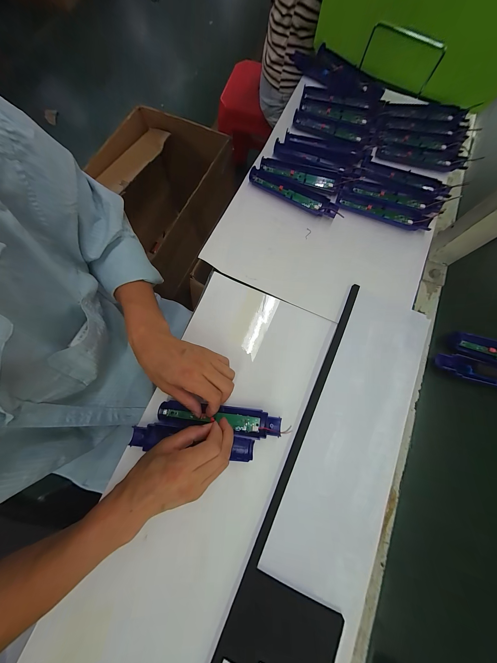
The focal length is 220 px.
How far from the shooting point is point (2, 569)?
9.26 inches

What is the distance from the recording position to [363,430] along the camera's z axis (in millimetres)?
325

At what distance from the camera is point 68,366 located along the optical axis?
0.27 m

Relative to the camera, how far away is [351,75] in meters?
0.48

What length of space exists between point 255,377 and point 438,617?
396mm

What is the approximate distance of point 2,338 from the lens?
0.16 m

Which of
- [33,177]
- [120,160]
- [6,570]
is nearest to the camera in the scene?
[33,177]

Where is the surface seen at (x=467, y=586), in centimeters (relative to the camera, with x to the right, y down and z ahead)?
(29.7, 34.6, 29.5)

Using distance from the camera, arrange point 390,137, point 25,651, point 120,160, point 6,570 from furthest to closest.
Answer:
point 120,160
point 390,137
point 25,651
point 6,570

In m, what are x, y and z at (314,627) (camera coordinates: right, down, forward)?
(0.082, 0.363, 0.268)

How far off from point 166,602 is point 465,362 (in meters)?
0.55

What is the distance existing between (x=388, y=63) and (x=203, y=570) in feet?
3.46

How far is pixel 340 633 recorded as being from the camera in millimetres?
270

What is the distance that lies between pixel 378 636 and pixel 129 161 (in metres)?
1.29

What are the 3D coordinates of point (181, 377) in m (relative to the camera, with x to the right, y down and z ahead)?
(-0.083, 0.056, 0.267)

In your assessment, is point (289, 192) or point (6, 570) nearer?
point (6, 570)

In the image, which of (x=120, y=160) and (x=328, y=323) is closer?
(x=328, y=323)

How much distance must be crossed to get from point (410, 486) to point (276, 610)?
28.1 centimetres

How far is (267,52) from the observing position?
2.334 feet

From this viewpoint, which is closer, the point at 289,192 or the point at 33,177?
the point at 33,177

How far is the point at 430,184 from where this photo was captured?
43.0cm

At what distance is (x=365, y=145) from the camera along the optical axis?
0.44 metres

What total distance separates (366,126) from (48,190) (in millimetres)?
574
